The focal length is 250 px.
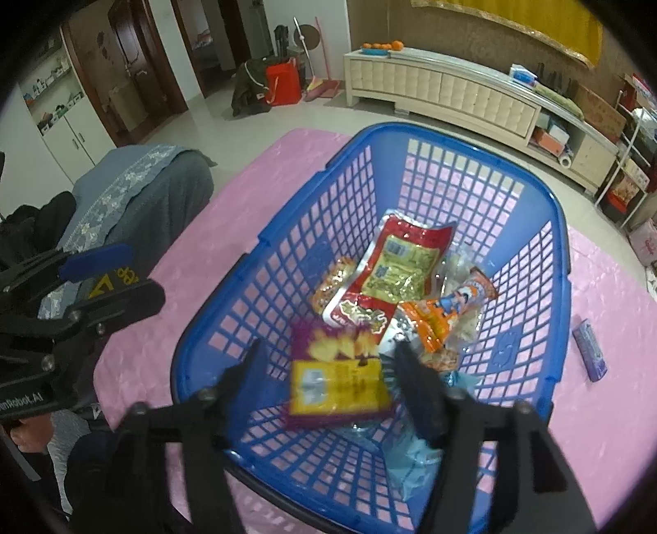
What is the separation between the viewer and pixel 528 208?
6.11 inches

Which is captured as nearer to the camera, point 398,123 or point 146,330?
point 398,123

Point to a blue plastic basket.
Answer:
[561,254]

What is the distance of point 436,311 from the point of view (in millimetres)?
147

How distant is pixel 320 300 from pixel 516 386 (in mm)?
155

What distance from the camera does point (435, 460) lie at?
0.106 m

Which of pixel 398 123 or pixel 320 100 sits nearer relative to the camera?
pixel 398 123

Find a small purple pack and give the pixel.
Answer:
(590, 355)

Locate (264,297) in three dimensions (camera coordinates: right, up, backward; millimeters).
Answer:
(-39, -11, -149)

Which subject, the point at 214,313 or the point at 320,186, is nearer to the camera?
the point at 214,313

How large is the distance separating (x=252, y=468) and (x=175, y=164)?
63.6 centimetres

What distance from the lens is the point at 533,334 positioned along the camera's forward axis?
10.9 cm

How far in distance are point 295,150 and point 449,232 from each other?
0.975 ft

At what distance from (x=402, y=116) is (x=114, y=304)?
1.581 meters

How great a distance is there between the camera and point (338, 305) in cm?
20.5

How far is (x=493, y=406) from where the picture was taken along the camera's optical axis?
0.065m

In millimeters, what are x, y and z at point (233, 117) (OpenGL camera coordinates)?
(-708, 1205, -1490)

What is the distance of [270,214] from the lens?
31.3 cm

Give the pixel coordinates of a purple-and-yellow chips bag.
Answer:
(337,378)

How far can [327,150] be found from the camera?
0.374 metres
